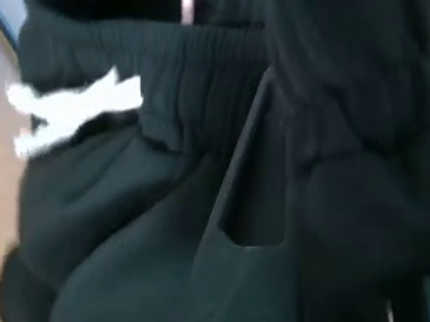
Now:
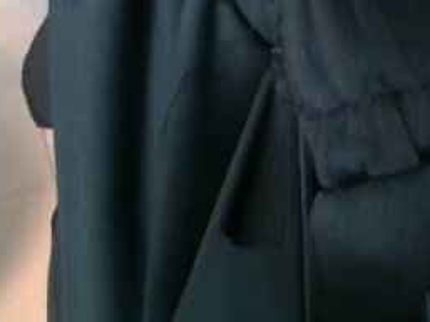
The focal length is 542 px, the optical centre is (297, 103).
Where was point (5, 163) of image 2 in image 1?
out of view
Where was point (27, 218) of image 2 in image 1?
out of view
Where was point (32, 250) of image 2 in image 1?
out of view
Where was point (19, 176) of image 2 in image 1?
out of view
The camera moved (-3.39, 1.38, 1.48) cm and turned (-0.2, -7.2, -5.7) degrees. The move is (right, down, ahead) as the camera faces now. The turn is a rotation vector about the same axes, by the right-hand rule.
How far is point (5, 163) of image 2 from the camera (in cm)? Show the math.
Match in image 1: out of view, so can't triangulate
Depth by eye ≈ 100.6 cm
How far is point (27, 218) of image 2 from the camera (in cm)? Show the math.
Match in image 1: out of view, so can't triangulate
Depth by eye ≈ 100.8 cm
